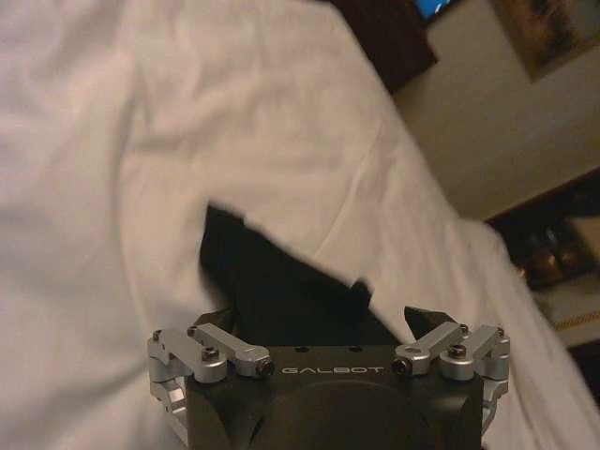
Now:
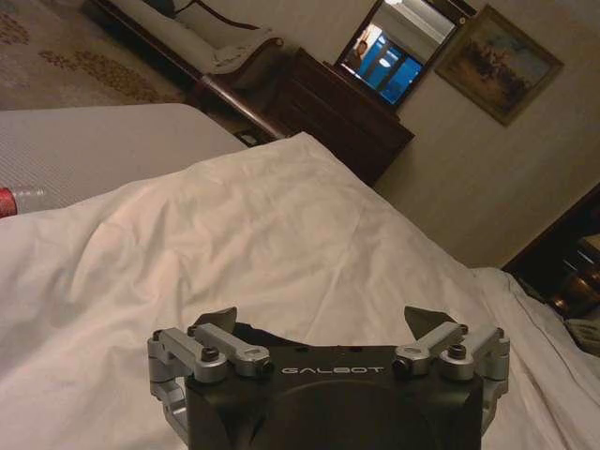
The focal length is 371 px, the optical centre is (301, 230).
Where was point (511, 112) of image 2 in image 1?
[546, 65]
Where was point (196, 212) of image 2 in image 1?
[181, 16]
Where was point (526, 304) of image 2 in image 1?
[510, 269]
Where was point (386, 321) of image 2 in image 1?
[399, 255]
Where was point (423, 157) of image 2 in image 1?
[436, 89]
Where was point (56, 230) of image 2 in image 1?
out of view
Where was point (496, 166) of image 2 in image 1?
[506, 122]
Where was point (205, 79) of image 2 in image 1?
out of view
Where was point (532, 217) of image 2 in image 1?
[519, 186]
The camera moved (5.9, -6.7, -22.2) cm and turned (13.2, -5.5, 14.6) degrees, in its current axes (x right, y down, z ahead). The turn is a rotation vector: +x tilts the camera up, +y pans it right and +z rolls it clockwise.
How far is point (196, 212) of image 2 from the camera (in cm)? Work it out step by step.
Same point in image 1: (181, 16)
Lens distortion: small
Corrected for the turn = (181, 16) rotated by (-13.2, 5.5, -14.6) degrees = (194, 149)
Parallax in y = 149 − 212 = -63 px
Pixels from centre = 149 − 230 = -81 px
Depth = (focal length × move down − pixels from centre × move ahead) ÷ parallax = (371 × (-6.7) − (-81) × (-22.2)) ÷ (-63) = (-2485.7 − 1798.2) ÷ (-63) = -4283.9 ÷ (-63) = 68.0 cm
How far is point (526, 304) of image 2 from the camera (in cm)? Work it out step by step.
Same point in image 1: (510, 269)
Lens distortion: small
Corrected for the turn = (510, 269) rotated by (-13.2, 5.5, -14.6) degrees = (583, 298)
Parallax in x = 583 − 526 = 57 px
Pixels from centre = 583 − 301 = 282 px
Depth = (focal length × move right − pixels from centre × move ahead) ÷ parallax = (371 × 5.9 − 282 × (-22.2)) ÷ 57 = (2188.9 − (-6260.4)) ÷ 57 = 8449.3 ÷ 57 = 148.2 cm
